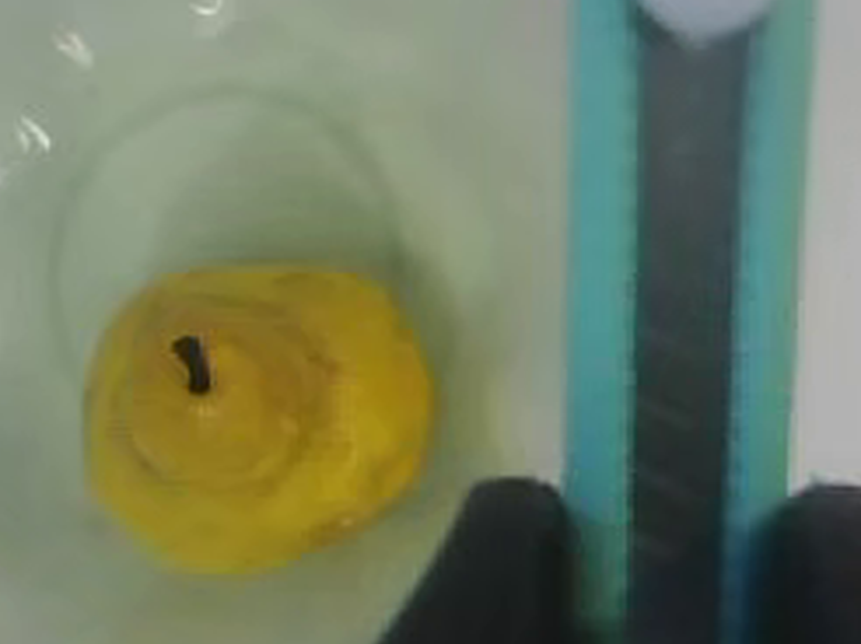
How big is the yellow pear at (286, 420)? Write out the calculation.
Real size ≈ 7.2 cm
Edges: (89, 420), (432, 420)
Size in pixels = 432 - 89 = 343 px
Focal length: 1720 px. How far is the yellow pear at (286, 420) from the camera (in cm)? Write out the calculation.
Depth = focal length * real size / size in pixels = 1720 * 7.2 / 343 = 36.1 cm
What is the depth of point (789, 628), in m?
0.104
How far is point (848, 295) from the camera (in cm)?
39.5
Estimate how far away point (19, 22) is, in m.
0.416
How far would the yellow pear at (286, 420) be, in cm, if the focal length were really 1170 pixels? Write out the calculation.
Depth = focal length * real size / size in pixels = 1170 * 7.2 / 343 = 24.6 cm
